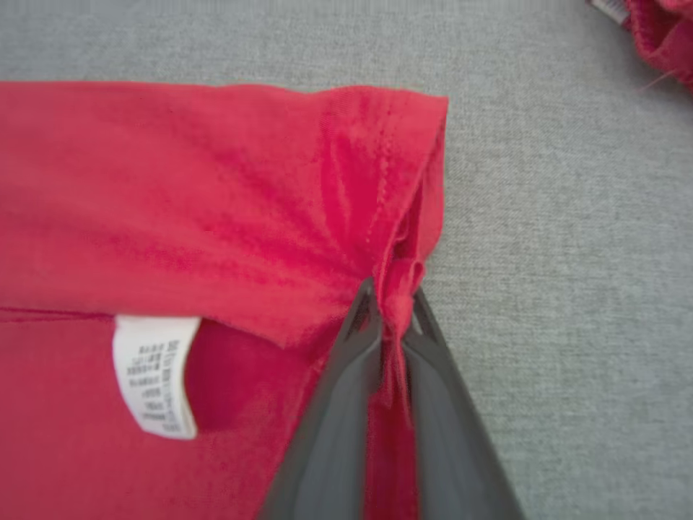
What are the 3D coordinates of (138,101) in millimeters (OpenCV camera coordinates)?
(-72, -55, 126)

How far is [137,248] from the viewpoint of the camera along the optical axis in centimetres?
10.9

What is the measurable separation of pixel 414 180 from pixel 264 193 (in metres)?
0.046

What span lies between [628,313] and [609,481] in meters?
0.049

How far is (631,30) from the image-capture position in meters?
0.149

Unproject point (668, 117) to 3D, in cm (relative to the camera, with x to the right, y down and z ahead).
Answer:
(13.1, -5.8, 13.0)

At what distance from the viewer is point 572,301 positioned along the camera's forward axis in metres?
0.105

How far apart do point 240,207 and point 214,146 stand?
0.024 meters

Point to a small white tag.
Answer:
(157, 376)

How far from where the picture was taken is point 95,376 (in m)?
0.100

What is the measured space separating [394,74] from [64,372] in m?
0.146

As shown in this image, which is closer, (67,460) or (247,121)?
(67,460)

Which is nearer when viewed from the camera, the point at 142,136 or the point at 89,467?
the point at 89,467

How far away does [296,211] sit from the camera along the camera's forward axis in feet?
0.358

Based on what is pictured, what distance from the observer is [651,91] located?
0.135m

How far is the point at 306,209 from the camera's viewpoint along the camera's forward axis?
0.356ft

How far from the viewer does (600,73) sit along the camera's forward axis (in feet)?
0.457
